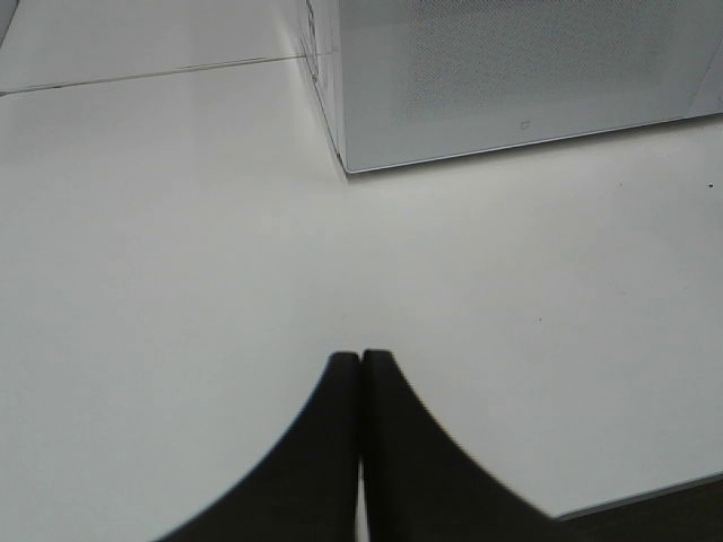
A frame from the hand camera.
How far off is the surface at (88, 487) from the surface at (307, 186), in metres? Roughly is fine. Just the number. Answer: 0.30
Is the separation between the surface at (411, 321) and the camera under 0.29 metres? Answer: nope
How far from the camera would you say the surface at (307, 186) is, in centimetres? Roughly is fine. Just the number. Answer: 54
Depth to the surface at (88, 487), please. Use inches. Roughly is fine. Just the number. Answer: 14
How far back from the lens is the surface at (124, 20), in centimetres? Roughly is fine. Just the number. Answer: 79
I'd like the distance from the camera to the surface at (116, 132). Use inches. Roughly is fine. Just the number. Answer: 24
